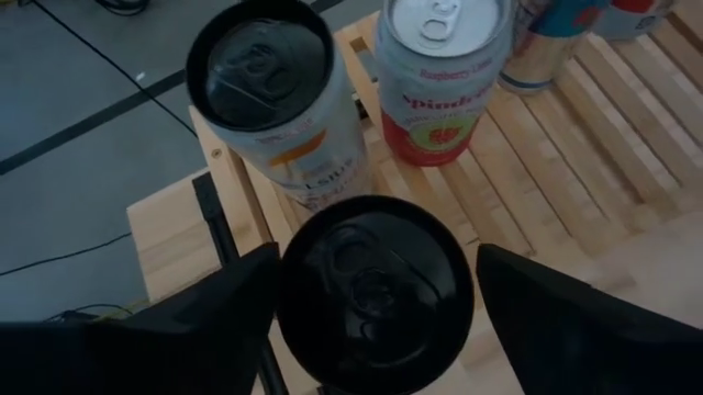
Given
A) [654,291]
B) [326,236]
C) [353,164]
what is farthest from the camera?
[654,291]

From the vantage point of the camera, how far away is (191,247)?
1.458ft

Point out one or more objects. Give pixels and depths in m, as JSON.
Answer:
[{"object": "black-topped can", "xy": [374, 295], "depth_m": 0.097}, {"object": "pink can", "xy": [442, 76], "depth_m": 0.155}]

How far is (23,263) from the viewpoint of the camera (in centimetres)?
137.2

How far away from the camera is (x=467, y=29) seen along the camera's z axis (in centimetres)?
15.2

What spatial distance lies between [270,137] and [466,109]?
0.109 m

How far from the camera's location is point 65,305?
1291mm

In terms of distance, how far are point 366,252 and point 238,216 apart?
186mm

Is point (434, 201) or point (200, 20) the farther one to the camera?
point (200, 20)

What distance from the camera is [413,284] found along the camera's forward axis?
97mm

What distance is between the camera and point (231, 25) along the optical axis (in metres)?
0.126

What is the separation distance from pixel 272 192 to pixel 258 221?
2.3 cm

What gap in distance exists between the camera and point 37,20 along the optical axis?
1.701 metres

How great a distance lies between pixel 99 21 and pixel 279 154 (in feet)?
6.822

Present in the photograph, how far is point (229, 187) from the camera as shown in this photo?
10.83 inches

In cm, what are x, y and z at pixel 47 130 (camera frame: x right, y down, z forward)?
(-132.8, -30.7, 152.5)

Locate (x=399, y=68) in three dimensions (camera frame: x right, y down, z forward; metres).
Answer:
(0.021, -0.060, 0.161)

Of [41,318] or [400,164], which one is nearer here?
[400,164]
